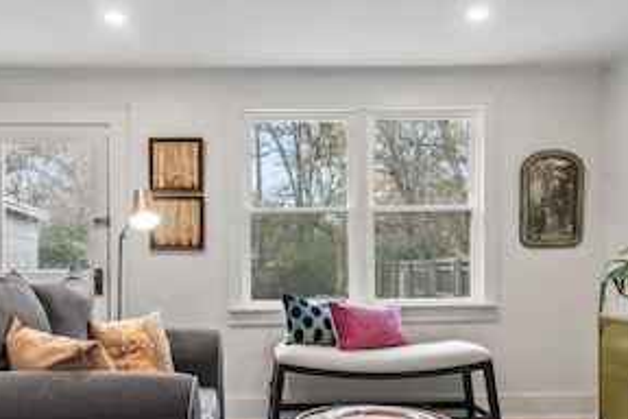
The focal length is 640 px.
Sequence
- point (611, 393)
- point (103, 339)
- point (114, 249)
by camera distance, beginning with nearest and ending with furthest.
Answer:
point (103, 339), point (611, 393), point (114, 249)

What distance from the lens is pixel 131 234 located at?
13.7 ft

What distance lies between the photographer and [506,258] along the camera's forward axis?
173 inches

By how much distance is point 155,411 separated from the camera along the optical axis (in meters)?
1.70

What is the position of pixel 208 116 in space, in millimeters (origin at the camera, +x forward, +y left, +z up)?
(4325, 719, 602)

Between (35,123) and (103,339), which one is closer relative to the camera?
(103,339)

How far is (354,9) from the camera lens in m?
3.43

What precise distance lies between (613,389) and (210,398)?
2136 millimetres

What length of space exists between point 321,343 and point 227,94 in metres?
1.75

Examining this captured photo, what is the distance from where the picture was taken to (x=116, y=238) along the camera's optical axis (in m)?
4.18

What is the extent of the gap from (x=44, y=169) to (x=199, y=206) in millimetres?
1063

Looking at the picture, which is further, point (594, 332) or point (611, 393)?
point (594, 332)

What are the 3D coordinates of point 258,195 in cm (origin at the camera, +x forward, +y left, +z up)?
(442, 39, 8)

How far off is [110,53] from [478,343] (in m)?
3.00

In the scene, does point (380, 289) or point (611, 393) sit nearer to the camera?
point (611, 393)

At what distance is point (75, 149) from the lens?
13.9ft

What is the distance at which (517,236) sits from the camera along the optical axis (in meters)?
4.42

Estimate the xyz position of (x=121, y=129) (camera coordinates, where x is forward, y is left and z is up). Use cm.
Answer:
(424, 129, 51)

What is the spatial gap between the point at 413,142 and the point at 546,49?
0.97 m

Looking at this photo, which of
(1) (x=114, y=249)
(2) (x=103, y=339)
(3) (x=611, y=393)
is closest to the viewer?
(2) (x=103, y=339)

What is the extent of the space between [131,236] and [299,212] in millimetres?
1142

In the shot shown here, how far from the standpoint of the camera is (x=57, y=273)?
13.5 feet

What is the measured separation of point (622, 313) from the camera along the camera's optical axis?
418 centimetres
